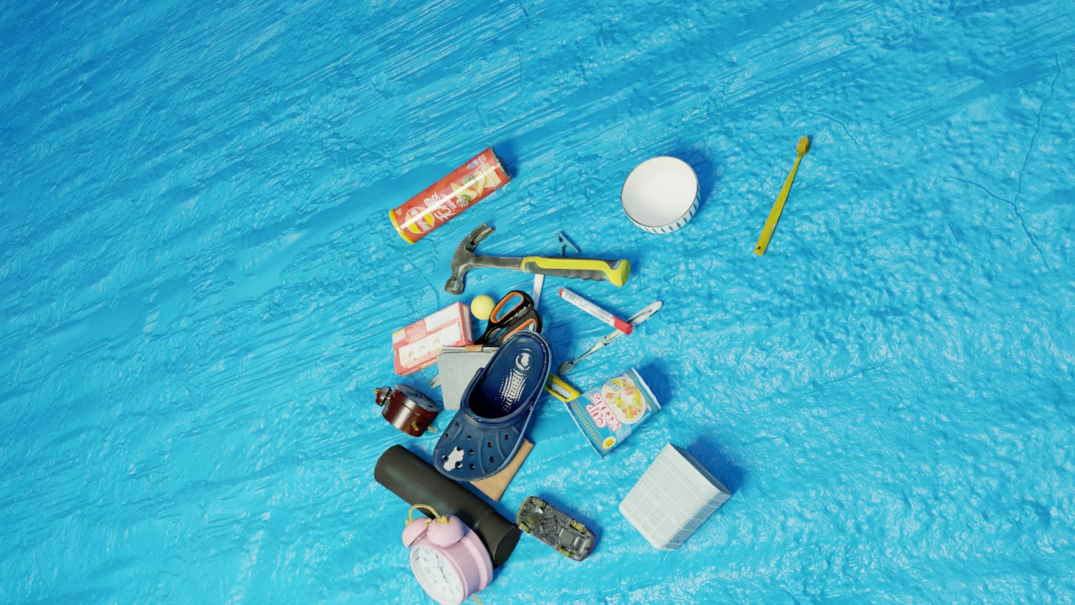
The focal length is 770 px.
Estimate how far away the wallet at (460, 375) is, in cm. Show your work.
Opposite edges: (488, 346), (447, 410)
Real size parallel to the image plane ~ 11.8 cm
Size in pixels = sqrt((488 - 447)**2 + (410 - 346)**2) = 76 px
Distance = focal length * real size / size in pixels = 770 * 11.8 / 76 = 119.6 cm
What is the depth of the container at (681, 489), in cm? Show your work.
Opposite edges: (638, 530), (703, 466)
Real size parallel to the image plane ~ 11.9 cm
Size in pixels = sqrt((703 - 638)**2 + (530 - 466)**2) = 91 px
Distance = focal length * real size / size in pixels = 770 * 11.9 / 91 = 100.7 cm
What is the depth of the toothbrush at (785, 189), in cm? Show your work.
Opposite edges: (807, 136), (758, 255)
Real size parallel to the image plane ~ 18.5 cm
Size in pixels = sqrt((807 - 758)**2 + (255 - 136)**2) = 129 px
Distance = focal length * real size / size in pixels = 770 * 18.5 / 129 = 110.4 cm
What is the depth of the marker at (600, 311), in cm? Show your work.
Opposite edges: (559, 290), (632, 331)
Real size parallel to the image plane ~ 12.7 cm
Size in pixels = sqrt((632 - 559)**2 + (331 - 290)**2) = 84 px
Distance = focal length * real size / size in pixels = 770 * 12.7 / 84 = 116.4 cm
